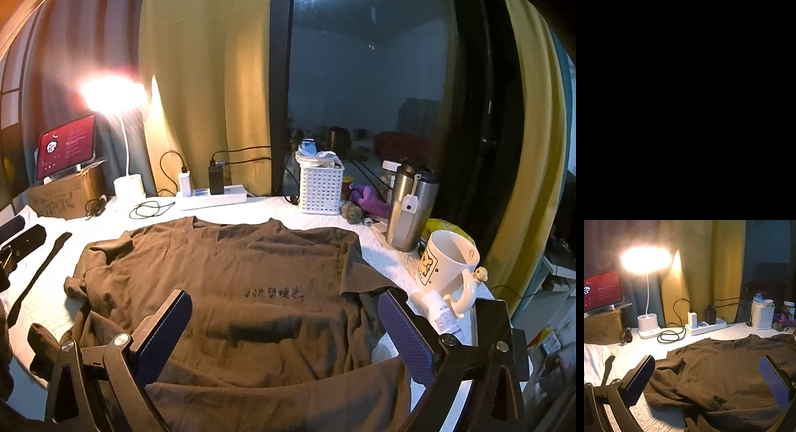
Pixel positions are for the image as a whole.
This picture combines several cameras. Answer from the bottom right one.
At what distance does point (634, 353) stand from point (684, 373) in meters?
0.204

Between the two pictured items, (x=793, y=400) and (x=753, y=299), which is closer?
(x=793, y=400)

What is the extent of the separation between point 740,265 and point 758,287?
0.289 m

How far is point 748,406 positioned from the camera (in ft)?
0.660

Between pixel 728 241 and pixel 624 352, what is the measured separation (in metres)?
0.593

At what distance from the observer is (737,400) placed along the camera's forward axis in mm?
223

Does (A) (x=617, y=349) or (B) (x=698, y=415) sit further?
(A) (x=617, y=349)

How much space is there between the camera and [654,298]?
515 millimetres

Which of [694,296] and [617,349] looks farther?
[694,296]

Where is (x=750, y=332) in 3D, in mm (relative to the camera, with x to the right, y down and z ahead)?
(275, 32, 510)

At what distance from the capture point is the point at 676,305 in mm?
536

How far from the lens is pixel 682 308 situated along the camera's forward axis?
1.780 feet

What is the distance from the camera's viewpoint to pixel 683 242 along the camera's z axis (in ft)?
1.270

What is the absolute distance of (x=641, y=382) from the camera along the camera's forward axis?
0.274 feet

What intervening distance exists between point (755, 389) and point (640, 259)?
0.535 meters

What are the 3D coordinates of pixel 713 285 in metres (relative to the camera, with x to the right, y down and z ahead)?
(0.104, -0.186, 0.530)

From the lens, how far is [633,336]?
0.508 meters
